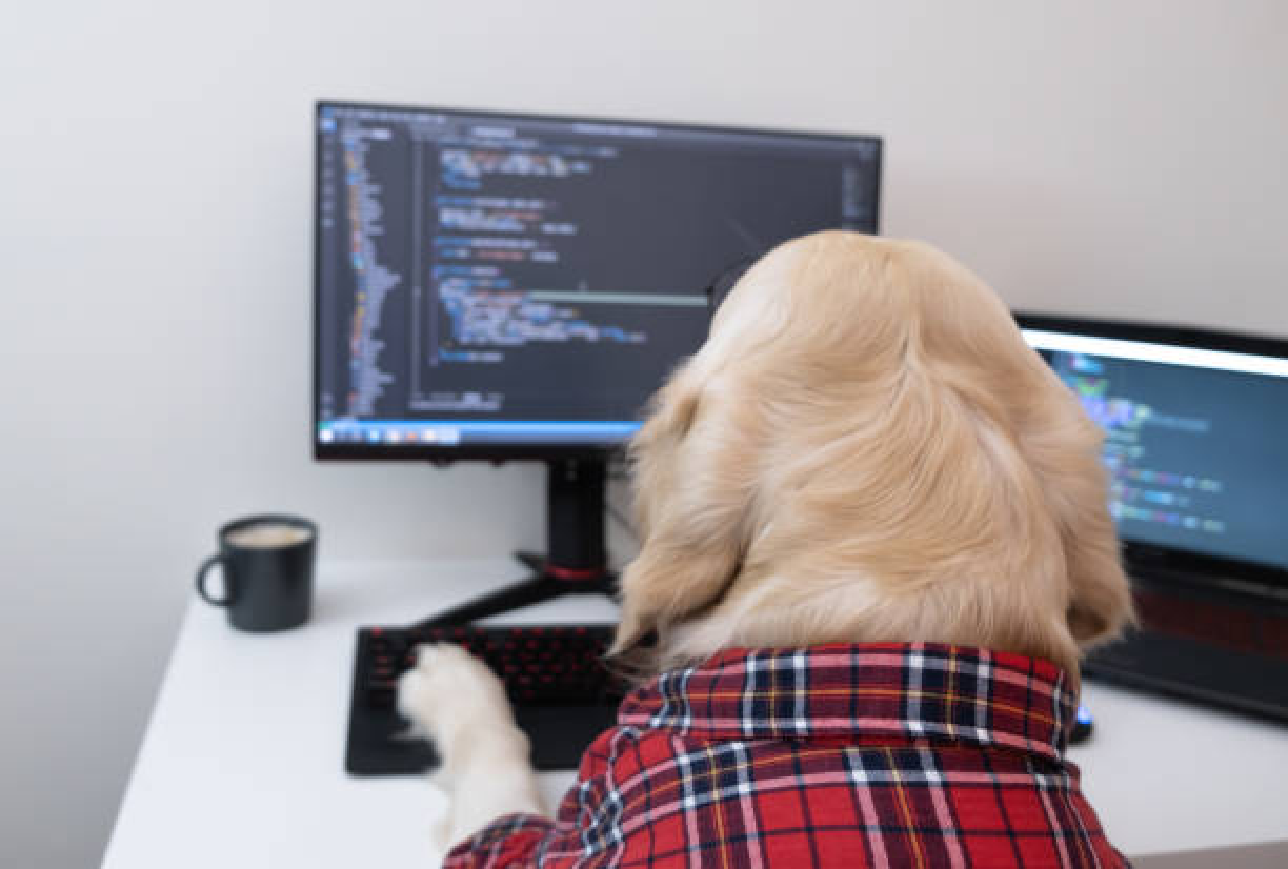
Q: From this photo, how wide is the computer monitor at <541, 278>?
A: 53.9 cm
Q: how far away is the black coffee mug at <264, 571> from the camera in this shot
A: 137.3 cm
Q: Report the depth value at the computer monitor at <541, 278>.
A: 143.3 cm
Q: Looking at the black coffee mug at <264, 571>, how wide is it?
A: 9.5 cm
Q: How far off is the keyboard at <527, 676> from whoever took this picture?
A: 132.1 cm
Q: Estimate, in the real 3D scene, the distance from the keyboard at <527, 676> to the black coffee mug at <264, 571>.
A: 25.1 cm
